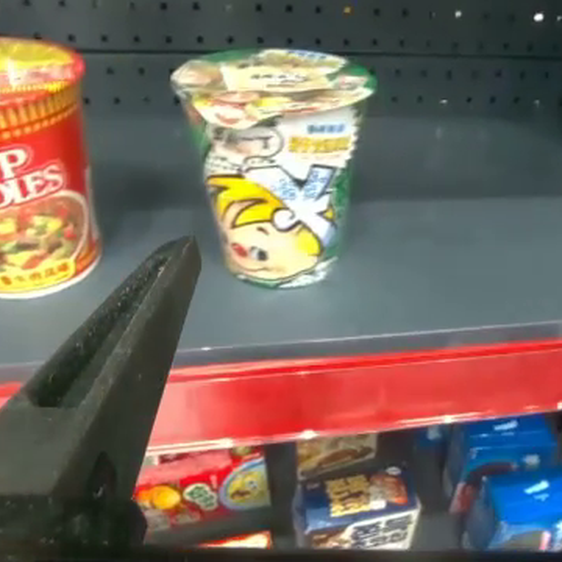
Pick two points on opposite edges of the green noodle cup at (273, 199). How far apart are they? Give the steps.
Actual size ≈ 12.4 cm
Edges: (273, 49), (273, 286)
Size in pixels = 286 − 49 = 237 px
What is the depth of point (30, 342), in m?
0.234
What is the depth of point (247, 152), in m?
0.218
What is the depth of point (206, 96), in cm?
21.0
